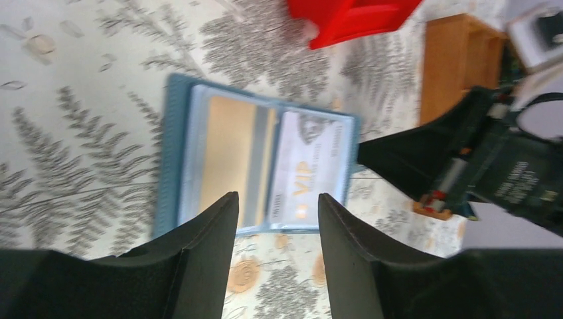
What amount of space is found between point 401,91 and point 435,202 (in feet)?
0.573

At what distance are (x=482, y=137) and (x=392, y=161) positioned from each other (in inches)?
2.87

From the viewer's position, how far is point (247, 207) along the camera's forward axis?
20.4 cm

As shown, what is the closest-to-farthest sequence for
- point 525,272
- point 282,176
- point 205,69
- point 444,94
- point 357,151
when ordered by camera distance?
point 525,272, point 205,69, point 282,176, point 357,151, point 444,94

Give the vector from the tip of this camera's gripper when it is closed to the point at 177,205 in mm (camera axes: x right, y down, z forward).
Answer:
(-62, 7, 24)

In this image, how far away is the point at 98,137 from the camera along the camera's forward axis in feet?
0.472

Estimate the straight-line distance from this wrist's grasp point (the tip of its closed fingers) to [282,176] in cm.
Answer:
6.7

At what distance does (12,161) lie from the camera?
0.405ft

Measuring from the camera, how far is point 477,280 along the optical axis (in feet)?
0.115

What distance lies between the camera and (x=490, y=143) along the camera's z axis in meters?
0.196

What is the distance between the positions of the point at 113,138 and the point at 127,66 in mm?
38

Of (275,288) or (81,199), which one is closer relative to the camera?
(81,199)

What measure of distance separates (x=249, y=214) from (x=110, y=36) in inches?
5.32

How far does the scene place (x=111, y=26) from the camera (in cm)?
14.1

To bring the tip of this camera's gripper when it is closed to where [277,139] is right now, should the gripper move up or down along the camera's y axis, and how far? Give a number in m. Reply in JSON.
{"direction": "up", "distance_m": 0.035}

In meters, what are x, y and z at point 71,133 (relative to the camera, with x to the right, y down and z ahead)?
(-0.102, -0.014, 0.136)

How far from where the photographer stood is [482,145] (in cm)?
19.9

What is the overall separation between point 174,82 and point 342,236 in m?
0.130

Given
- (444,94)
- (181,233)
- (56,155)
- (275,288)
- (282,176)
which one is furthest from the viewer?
(444,94)

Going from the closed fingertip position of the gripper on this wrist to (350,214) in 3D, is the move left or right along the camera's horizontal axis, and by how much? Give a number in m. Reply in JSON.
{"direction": "right", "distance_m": 0.028}

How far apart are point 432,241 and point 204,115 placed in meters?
0.480

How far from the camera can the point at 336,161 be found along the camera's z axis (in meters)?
0.242

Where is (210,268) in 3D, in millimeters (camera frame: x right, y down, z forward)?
(-24, 35, 93)

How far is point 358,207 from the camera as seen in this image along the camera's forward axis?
0.318 m

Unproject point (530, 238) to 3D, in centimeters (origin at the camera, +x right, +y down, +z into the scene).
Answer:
(51.9, 16.1, 59.4)

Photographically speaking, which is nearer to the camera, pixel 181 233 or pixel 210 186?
pixel 181 233

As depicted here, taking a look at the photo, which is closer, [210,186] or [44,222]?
[44,222]
